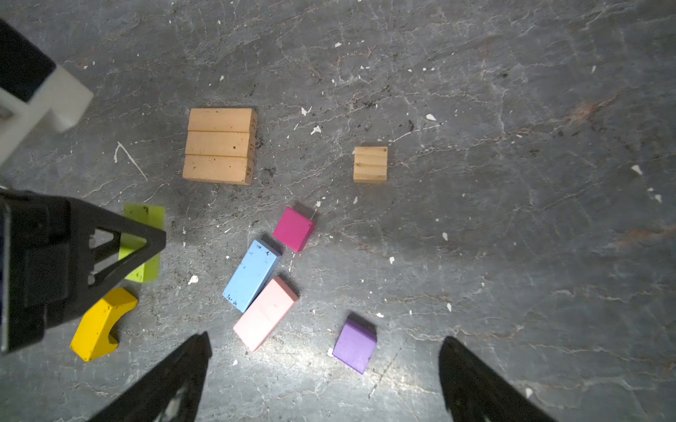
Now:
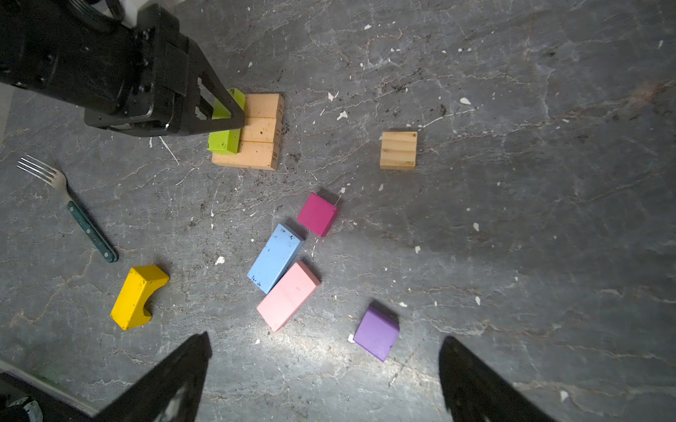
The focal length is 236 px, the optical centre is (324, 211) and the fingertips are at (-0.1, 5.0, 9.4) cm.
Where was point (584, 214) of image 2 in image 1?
[539, 221]
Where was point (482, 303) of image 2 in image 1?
[453, 309]
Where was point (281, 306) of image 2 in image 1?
[259, 324]
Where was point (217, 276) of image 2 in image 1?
[191, 296]
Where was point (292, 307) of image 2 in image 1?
[270, 324]
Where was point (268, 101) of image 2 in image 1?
[241, 115]
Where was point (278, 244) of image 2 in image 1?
[254, 260]
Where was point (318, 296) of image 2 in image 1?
[297, 312]
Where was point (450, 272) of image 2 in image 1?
[423, 281]
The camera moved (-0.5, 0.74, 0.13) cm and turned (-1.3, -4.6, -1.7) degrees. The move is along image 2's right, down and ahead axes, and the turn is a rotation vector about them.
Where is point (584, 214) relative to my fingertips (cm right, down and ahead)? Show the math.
Same point in image 1: (539, 221)
Lens distortion: small
Corrected for the turn = (539, 221) rotated by (1.3, 4.6, 1.7) degrees = (576, 223)
Shift in y = 223 − 214 = 9 px, too small to triangulate
Estimated depth ≈ 18.0 cm
Right of the camera ≈ 20.0 cm
Down from the camera ≈ 0.2 cm
Offset = (right, down, depth) − fingertips = (20.0, 0.2, 18.0) − (-0.1, 5.0, 9.4) = (20.1, -4.8, 8.6) cm
Between the fingers? no
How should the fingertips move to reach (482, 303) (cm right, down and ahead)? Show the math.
Same point in image 1: (453, 309)
Lens distortion: small
Corrected for the turn = (453, 309) rotated by (1.3, 4.6, 1.7) degrees = (474, 312)
Shift in y = 312 − 303 = 9 px, too small to triangulate
Estimated depth ≈ 19.2 cm
Right of the camera ≈ 13.0 cm
Down from the camera ≈ 7.1 cm
Offset = (right, down, depth) − fingertips = (13.0, 7.1, 19.2) − (-0.1, 5.0, 9.4) = (13.1, 2.1, 9.8) cm
Between the fingers? no
